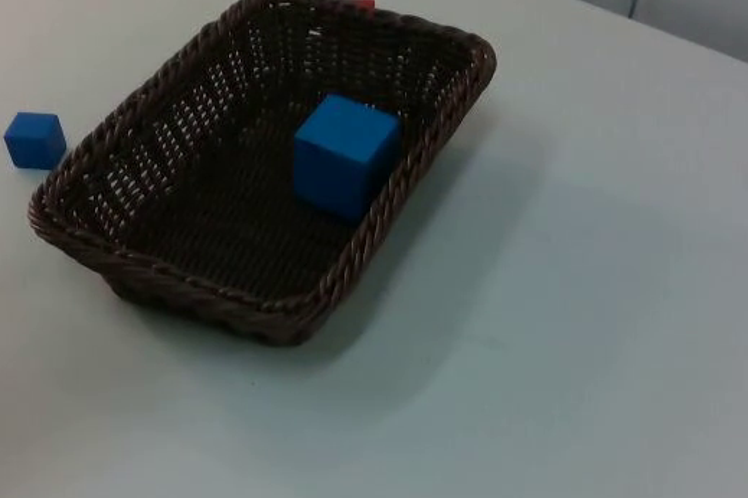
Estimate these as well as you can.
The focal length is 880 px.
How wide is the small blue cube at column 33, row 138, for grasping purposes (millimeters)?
40 mm

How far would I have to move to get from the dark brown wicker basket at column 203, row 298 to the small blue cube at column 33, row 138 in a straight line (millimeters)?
230 mm

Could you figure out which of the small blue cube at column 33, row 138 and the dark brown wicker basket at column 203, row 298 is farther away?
the small blue cube

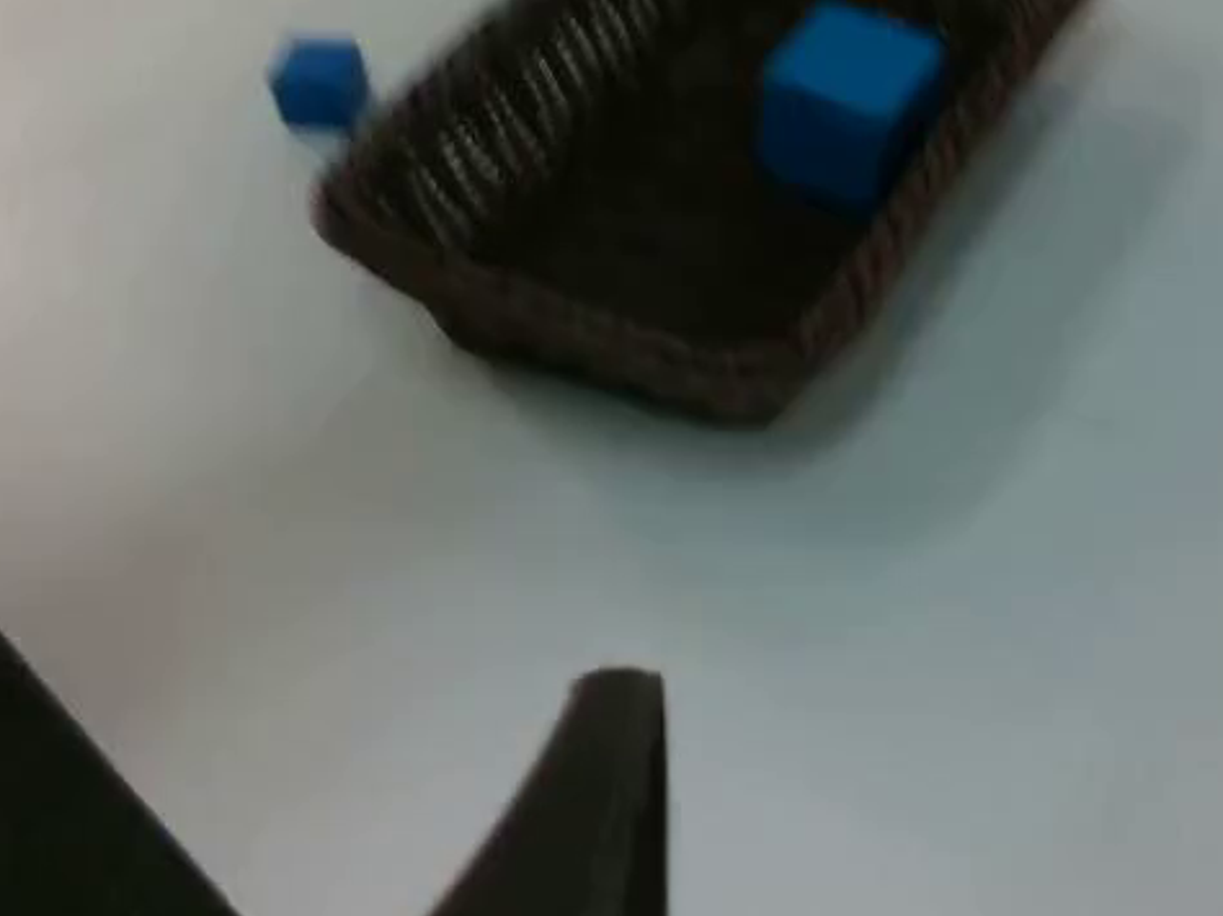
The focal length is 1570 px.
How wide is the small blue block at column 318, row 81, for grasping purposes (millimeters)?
38 mm

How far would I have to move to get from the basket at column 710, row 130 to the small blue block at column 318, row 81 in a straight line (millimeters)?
158 mm

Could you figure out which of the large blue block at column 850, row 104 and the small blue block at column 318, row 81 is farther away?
the small blue block

